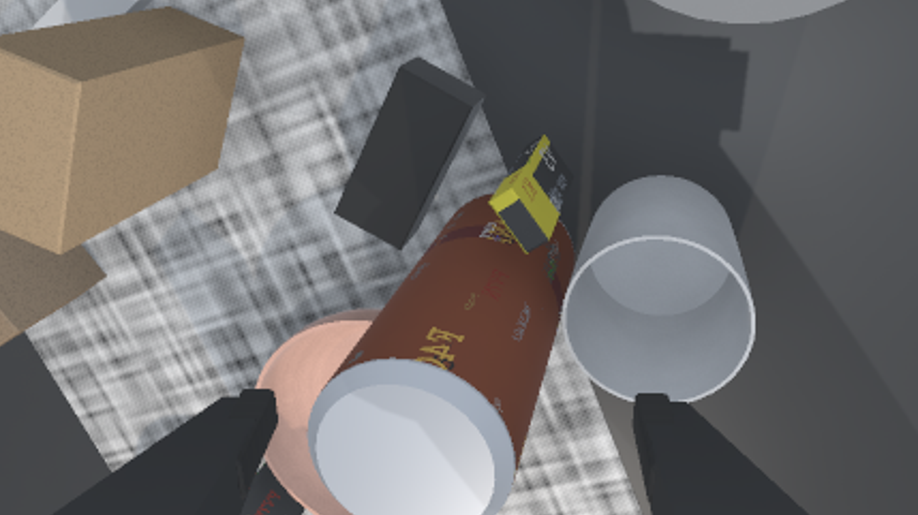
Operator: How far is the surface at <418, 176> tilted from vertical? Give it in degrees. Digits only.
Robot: 90
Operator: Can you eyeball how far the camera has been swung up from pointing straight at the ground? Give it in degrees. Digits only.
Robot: 27
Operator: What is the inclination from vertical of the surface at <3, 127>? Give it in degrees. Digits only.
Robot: 90
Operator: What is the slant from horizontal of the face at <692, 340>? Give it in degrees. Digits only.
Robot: 88
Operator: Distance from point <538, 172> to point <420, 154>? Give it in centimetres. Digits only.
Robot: 4.5
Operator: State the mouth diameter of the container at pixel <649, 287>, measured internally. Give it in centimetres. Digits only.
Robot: 5.6
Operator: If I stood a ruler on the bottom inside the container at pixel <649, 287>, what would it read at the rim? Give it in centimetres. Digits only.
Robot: 5.7
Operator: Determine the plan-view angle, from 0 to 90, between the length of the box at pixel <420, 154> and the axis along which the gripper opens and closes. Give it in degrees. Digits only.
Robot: 63
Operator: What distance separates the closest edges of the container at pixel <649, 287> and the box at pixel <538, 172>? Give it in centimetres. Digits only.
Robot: 1.3
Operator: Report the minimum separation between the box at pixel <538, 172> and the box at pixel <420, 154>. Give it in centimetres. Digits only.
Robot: 2.2
